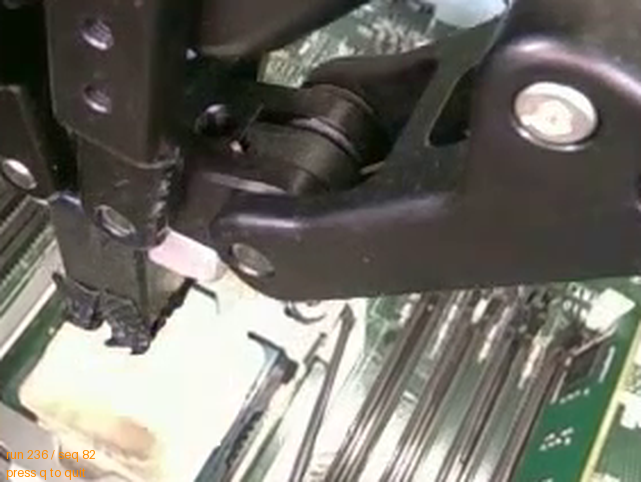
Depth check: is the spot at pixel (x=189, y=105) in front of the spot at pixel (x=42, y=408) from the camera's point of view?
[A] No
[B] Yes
[B]
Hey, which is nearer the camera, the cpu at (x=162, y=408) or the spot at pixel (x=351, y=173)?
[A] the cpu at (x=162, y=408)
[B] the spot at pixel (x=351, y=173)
[B]
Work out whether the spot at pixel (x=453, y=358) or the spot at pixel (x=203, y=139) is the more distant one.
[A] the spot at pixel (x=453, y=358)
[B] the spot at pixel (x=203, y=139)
[A]
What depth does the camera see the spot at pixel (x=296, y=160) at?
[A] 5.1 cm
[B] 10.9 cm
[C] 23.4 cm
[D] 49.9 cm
[B]
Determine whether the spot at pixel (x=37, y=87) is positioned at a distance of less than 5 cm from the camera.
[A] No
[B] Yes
[A]
